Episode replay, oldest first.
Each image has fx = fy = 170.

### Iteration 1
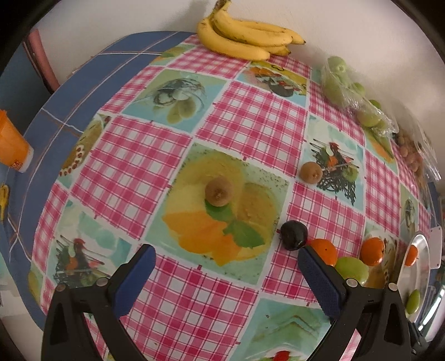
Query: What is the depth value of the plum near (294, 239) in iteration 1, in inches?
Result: 5.5
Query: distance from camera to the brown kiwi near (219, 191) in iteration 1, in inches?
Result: 5.6

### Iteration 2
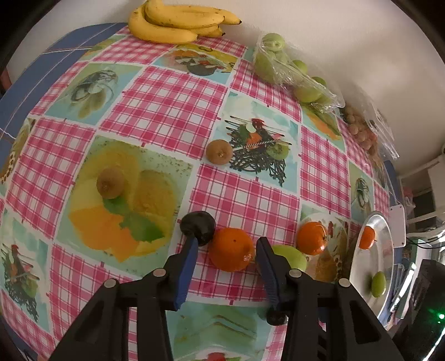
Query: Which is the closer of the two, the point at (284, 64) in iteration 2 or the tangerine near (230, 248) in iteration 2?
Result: tangerine near (230, 248) in iteration 2
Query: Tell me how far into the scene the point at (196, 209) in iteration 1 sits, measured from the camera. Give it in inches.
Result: 6.2

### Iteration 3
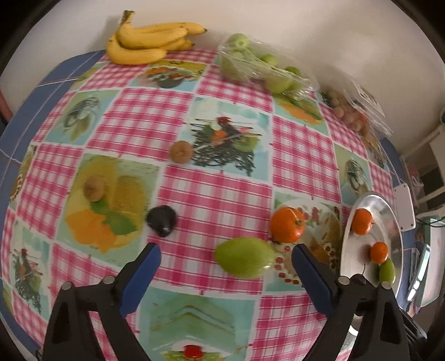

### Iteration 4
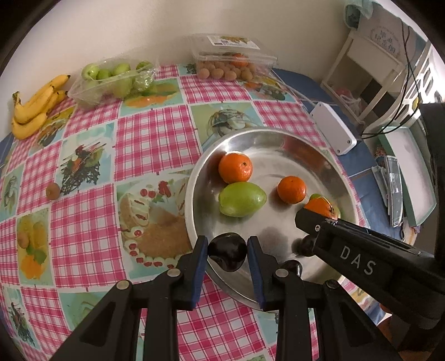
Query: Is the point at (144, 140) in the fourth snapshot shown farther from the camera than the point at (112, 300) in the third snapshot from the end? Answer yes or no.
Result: yes
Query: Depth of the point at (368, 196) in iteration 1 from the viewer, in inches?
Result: 7.3
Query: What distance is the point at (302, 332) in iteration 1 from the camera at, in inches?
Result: 5.0
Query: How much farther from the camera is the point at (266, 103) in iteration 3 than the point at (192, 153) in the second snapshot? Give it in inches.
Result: 3.1
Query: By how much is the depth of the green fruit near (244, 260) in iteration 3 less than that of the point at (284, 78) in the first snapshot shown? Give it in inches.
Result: 4.3
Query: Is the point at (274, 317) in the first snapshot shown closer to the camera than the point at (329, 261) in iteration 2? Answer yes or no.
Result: yes
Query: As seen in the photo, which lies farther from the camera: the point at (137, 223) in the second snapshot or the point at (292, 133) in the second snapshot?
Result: point at (292, 133) in the second snapshot
